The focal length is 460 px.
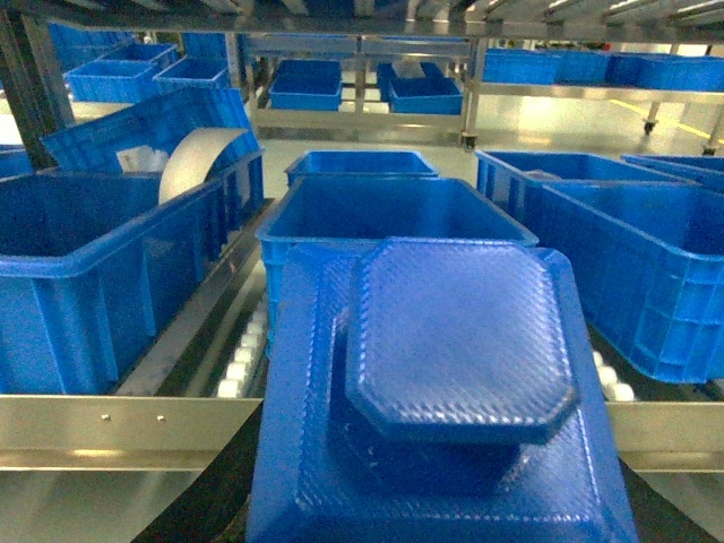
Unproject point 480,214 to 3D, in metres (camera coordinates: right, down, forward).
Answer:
(0.169, -0.109, 0.720)

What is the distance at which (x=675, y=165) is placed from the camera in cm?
113.1

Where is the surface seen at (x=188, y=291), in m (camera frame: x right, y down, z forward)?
(-0.294, 0.012, 0.726)

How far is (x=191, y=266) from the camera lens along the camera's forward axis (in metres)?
0.742

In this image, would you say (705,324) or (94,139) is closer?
(705,324)

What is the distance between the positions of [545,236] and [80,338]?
29.33 inches

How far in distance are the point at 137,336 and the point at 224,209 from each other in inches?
16.46

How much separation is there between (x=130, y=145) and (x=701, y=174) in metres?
1.221

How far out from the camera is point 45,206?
83.0 centimetres

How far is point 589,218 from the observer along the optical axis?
0.678 meters

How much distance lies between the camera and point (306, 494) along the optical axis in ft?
0.207

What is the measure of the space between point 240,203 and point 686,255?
0.877 metres

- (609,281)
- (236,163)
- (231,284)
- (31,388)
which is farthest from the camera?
(236,163)

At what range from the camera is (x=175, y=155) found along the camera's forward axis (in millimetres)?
824

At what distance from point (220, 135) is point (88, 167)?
0.273 m

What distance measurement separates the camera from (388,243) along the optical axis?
67 millimetres

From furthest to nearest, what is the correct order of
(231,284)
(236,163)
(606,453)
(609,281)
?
(236,163), (231,284), (609,281), (606,453)

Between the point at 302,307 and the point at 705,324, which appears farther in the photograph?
the point at 705,324

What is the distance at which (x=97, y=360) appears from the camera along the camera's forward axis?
1.537 ft

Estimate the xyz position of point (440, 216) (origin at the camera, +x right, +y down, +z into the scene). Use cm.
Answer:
(13.3, -13.2, 90.2)

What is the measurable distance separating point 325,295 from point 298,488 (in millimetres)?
27

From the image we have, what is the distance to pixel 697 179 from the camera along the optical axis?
104.3 centimetres

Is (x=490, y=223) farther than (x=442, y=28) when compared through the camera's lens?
No
